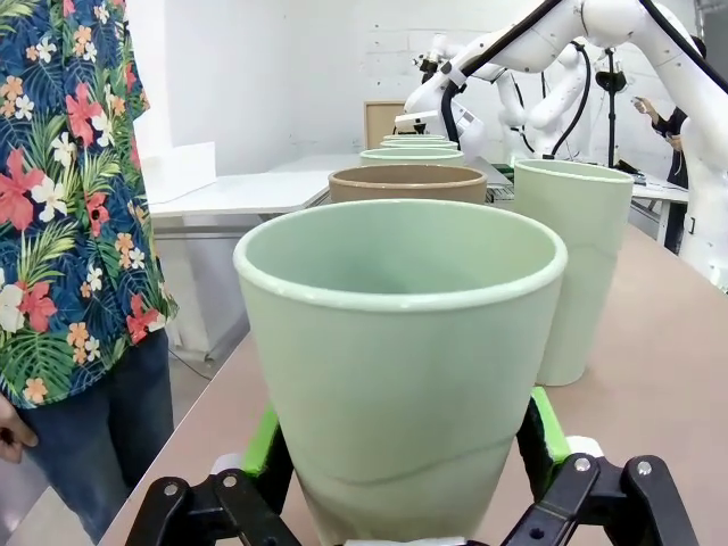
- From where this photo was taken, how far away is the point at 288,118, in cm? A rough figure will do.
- approx. 309 cm
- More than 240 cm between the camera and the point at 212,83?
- no
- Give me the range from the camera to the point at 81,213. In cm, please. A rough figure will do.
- approx. 40 cm
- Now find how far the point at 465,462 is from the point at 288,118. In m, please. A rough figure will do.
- approx. 3.35 m
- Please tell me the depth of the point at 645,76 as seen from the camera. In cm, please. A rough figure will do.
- approx. 261 cm
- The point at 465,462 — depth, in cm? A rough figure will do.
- approx. 8 cm
